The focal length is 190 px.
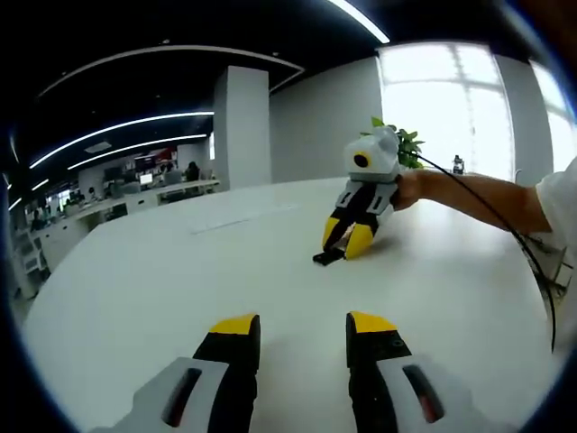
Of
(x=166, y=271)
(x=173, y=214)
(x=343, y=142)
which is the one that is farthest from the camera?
(x=343, y=142)

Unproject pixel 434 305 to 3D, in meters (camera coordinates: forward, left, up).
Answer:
(0.137, -0.131, -0.075)

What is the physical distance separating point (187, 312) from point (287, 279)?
112mm

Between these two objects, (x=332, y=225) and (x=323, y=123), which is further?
(x=323, y=123)

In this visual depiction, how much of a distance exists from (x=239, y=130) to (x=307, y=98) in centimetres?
142.9

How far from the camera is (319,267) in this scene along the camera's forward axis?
22.4 centimetres

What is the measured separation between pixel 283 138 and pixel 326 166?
1.121m

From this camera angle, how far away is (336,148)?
2.537 m

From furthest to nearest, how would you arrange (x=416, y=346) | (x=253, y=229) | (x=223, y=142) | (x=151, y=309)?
(x=223, y=142)
(x=253, y=229)
(x=151, y=309)
(x=416, y=346)

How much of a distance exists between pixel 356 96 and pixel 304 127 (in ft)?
3.448

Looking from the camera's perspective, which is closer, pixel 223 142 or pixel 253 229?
pixel 253 229

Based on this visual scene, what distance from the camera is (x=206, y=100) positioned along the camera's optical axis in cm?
295.9

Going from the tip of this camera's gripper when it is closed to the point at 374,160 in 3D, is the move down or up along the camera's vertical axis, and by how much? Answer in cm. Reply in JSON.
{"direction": "up", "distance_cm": 14.0}

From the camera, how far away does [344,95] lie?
2.178 meters

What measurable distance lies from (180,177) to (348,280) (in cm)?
353.6

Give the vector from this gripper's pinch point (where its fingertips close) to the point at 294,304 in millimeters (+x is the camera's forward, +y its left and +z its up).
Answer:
(40, 0, -20)

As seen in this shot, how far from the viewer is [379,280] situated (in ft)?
0.618

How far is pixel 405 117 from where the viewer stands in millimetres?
1787

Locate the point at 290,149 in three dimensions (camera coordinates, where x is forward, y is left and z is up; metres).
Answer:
(3.190, 0.108, 1.357)

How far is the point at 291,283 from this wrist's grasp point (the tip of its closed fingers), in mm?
72

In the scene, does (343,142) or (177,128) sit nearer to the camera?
(343,142)

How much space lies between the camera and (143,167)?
2713 mm

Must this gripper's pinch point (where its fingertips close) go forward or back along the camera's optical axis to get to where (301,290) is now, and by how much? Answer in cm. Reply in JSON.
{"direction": "forward", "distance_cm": 6.1}

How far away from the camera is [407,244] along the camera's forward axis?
0.265 meters

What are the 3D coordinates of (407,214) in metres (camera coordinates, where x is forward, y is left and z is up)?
(0.423, -0.278, 0.031)

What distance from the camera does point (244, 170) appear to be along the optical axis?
2.203 meters

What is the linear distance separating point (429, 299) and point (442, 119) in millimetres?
2363
